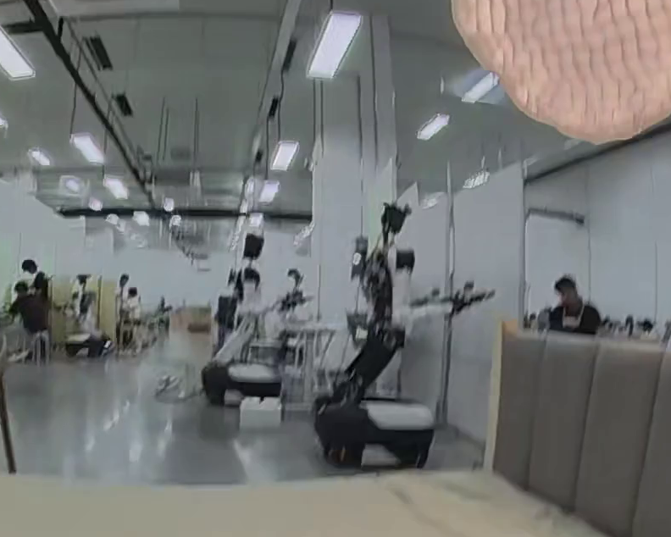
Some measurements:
Estimate how far the point at (x=194, y=267) lies from the point at (x=341, y=171) in the physical scene.
[A] 132 cm [B] 439 cm [C] 294 cm [D] 197 cm
C
Please tell me the depth of the point at (x=341, y=171) as seen from the camera.
[A] 656 cm [B] 1178 cm
A
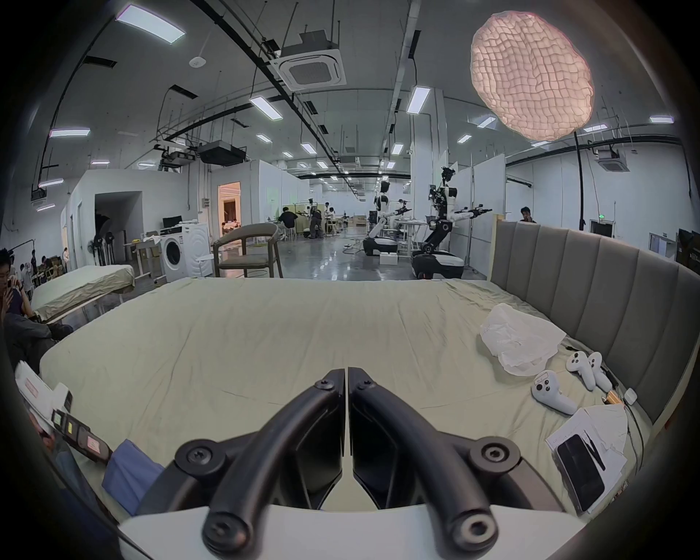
Estimate how far the point at (x=486, y=166) lies from the point at (x=307, y=159) in the physical scene.
[A] 686 cm [B] 453 cm [C] 198 cm [D] 299 cm
A
Please tell me the depth of the point at (x=315, y=338) as seen from the camera.
[A] 91 cm [B] 55 cm [C] 33 cm
B
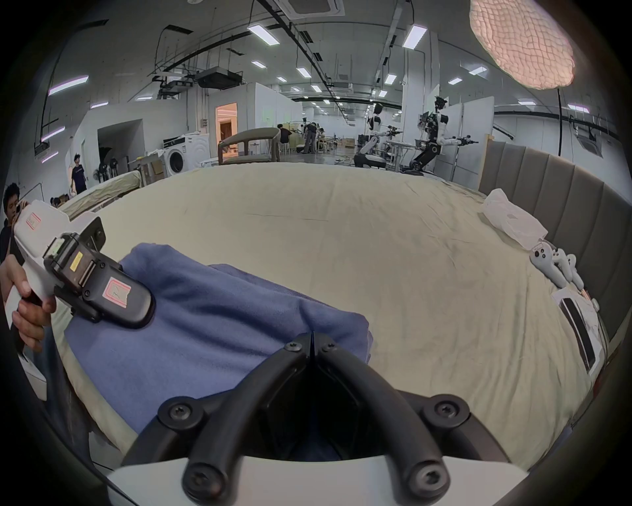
Estimate how far the point at (x=239, y=359) lies from the point at (x=477, y=276) in the physical scene.
[A] 16 cm [B] 31 cm [C] 60 cm [D] 118 cm
B
Please tell me the depth of the point at (x=287, y=125) as seen from the camera.
[A] 346 cm [B] 586 cm
B
